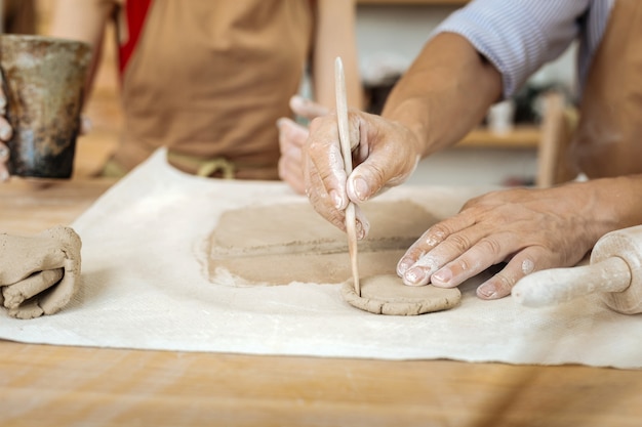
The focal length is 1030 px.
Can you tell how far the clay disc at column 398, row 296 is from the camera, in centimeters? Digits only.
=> 81.6
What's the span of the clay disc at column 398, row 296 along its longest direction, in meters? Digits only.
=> 0.094
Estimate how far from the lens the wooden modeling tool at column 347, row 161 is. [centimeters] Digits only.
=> 84.9
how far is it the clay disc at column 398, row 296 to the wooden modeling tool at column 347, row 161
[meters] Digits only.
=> 0.121
